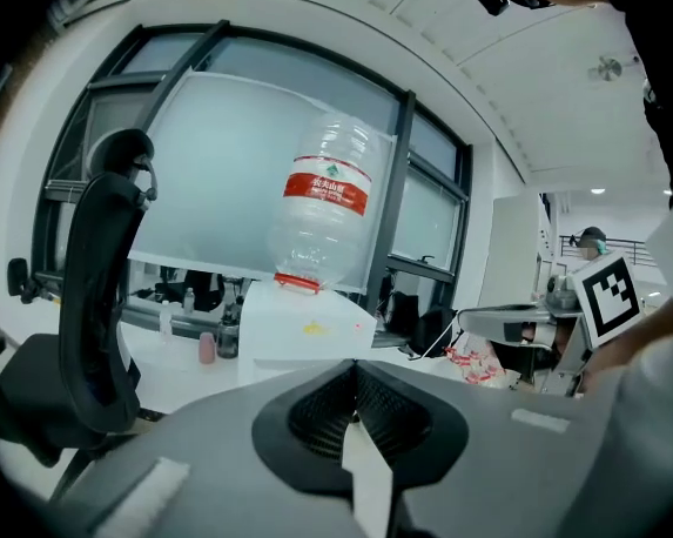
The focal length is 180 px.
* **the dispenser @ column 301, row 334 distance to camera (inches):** 12.9
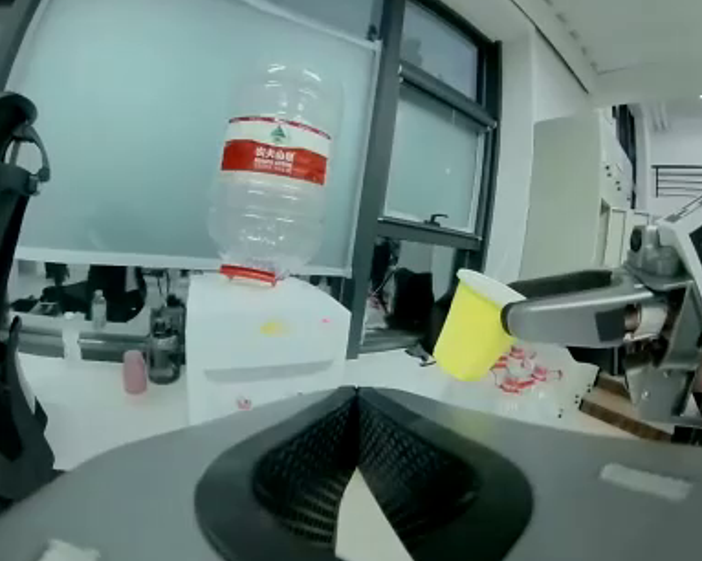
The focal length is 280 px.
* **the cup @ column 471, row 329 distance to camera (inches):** 8.0
